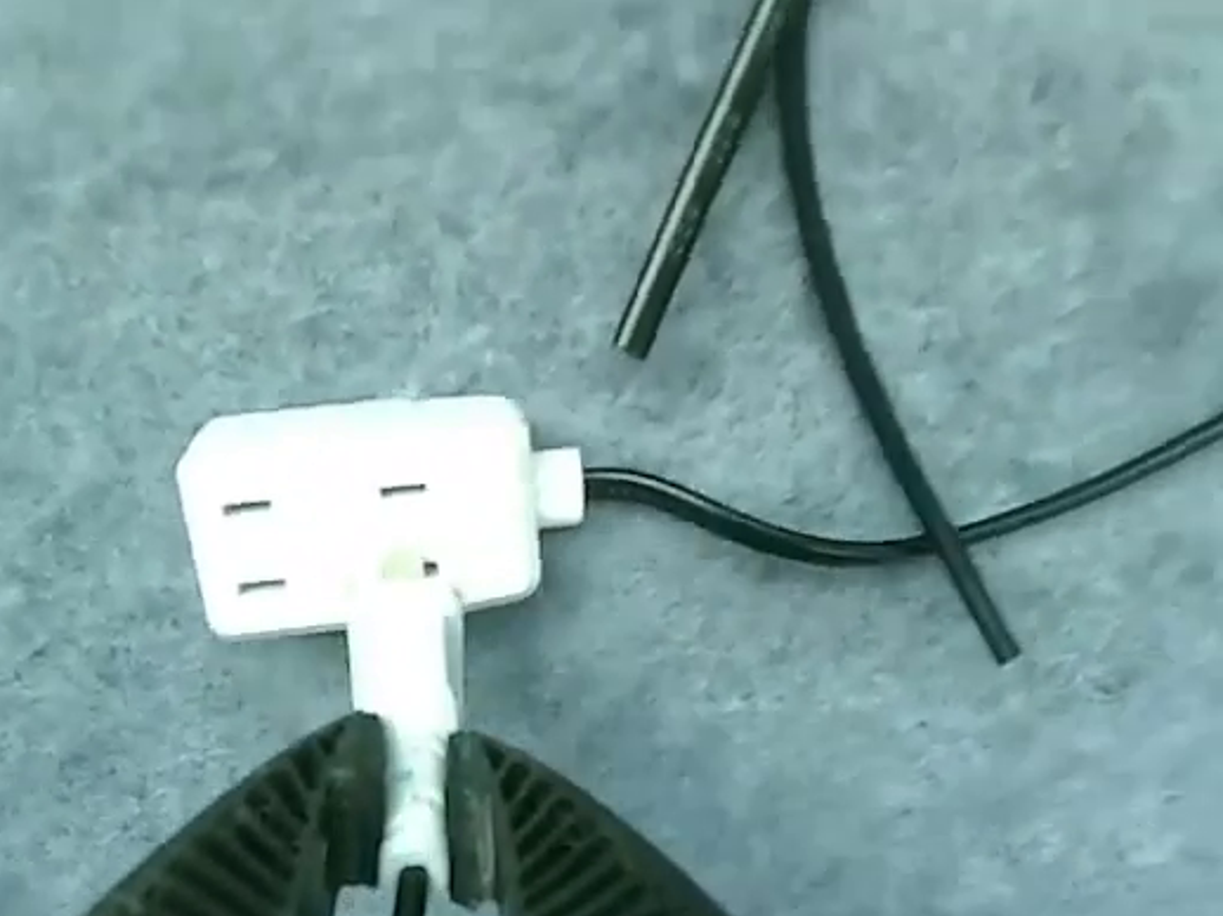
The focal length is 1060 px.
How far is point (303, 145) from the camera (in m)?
0.144
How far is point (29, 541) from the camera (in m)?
0.168
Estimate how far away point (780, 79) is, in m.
0.139
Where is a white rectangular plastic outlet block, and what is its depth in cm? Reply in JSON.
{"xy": [303, 499], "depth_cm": 14.1}
